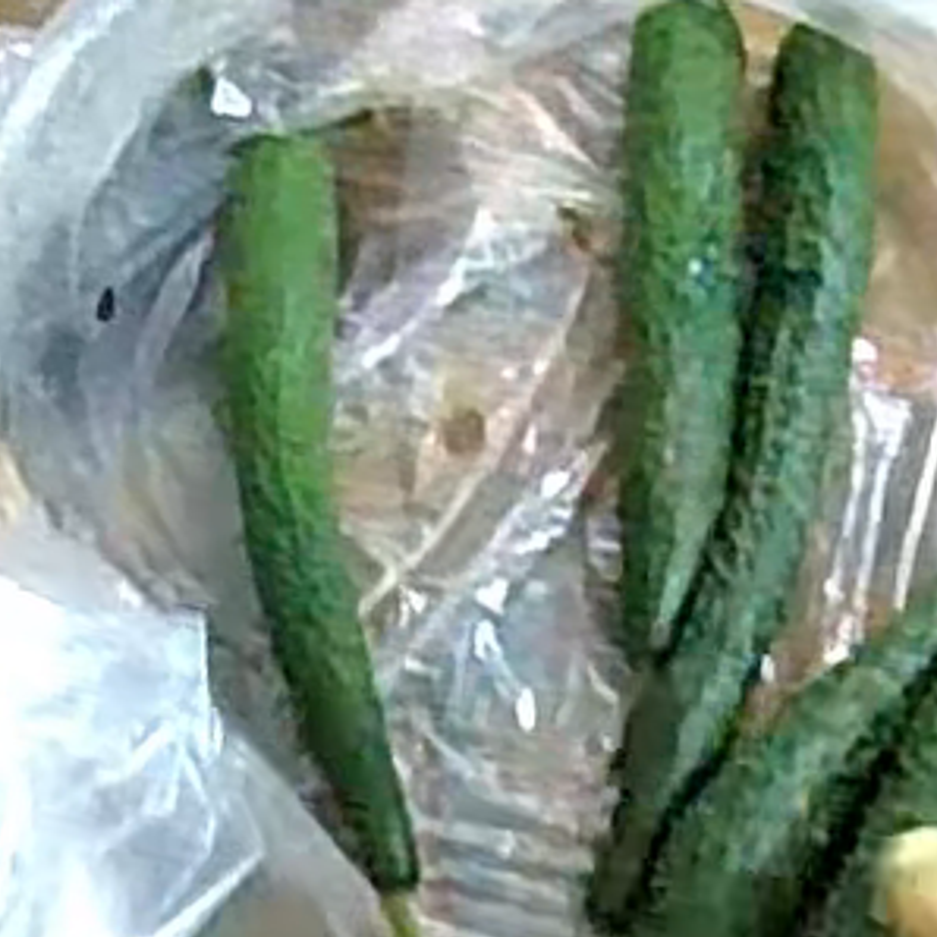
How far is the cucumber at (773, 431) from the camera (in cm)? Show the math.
Edges: (824, 33), (620, 925)
Real size ~ 29.0 cm
Size in the image = sqrt((824 - 620)**2 + (925 - 33)**2) = 915 px
Focal length ~ 1950 px
Depth = focal length * real size / size in the image = 1950 * 29.0 / 915 = 61.8 cm
